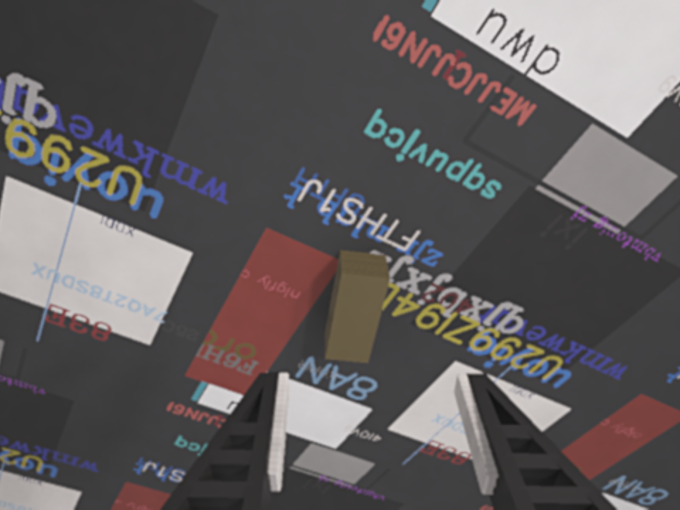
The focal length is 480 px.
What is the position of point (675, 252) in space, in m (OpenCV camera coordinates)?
(0.244, -0.002, 0.372)

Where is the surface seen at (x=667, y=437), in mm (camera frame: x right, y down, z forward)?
(321, 180, 500)

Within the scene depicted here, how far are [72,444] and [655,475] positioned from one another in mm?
614

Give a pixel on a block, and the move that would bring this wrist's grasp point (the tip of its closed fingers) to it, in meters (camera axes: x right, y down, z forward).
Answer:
(356, 305), offset (0.003, 0.004, 0.228)

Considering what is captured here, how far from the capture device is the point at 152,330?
1.312 feet

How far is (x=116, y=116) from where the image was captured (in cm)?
29.6

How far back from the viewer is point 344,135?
310 mm

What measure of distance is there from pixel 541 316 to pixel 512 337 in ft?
0.099

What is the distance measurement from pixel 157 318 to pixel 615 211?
0.354 metres

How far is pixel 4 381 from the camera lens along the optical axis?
16.93 inches

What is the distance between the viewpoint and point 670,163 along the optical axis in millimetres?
331

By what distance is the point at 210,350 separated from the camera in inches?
16.34

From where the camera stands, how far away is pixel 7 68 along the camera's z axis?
0.909 ft

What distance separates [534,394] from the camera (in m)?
0.459

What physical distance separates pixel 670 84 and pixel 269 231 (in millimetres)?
265
